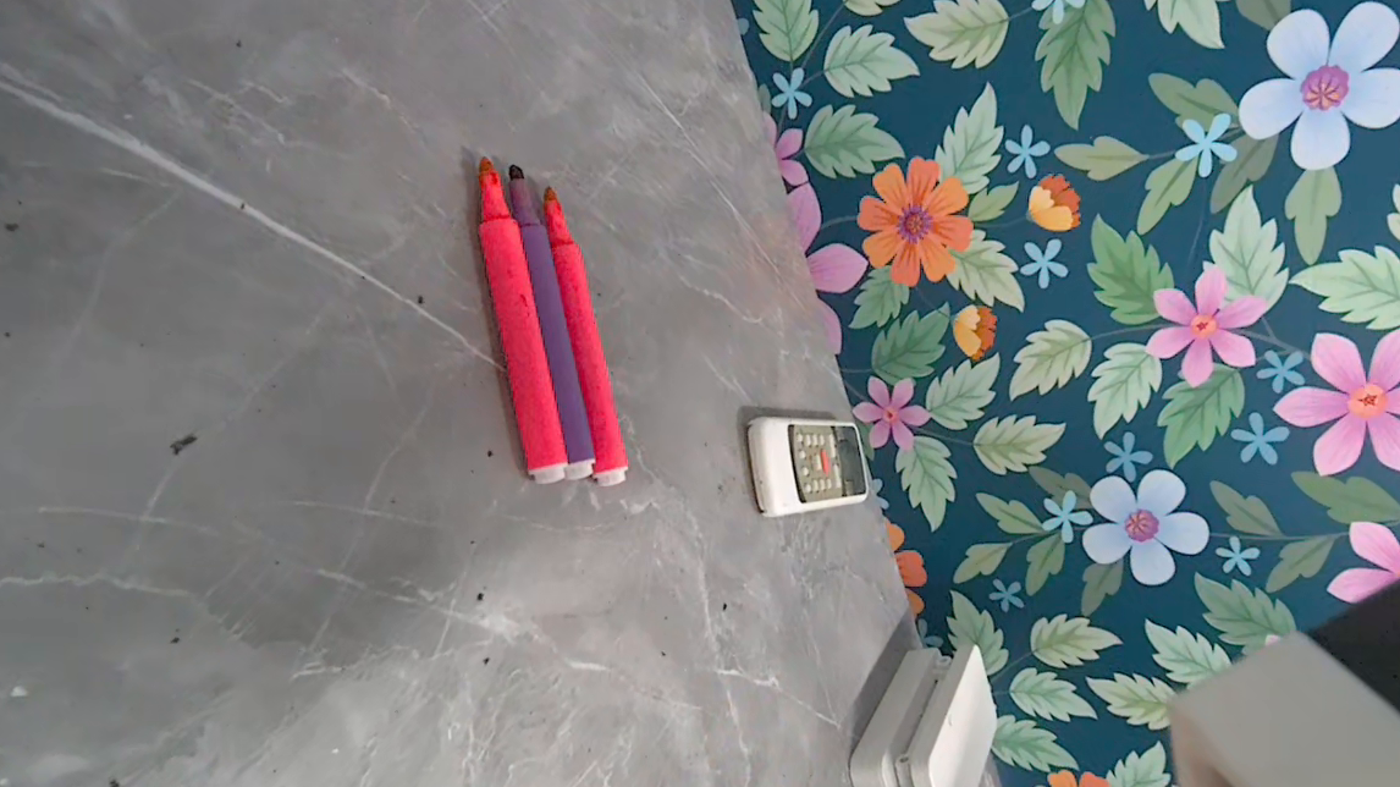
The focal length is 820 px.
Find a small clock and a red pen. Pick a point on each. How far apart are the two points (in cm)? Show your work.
Small clock: at (814, 473), depth ≈ 51.7 cm
Red pen: at (503, 248), depth ≈ 32.4 cm
Difference in the image plane ≈ 15.2 cm
Depth difference = 51.7 - 32.4 = 19.3 cm
Total distance = sqrt(difference in the image plane^2 + depth difference^2) = sqrt(15.2^2 + 19.3^2) = 24.6 cm
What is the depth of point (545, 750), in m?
0.312
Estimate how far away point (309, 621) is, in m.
0.244
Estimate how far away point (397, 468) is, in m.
0.278
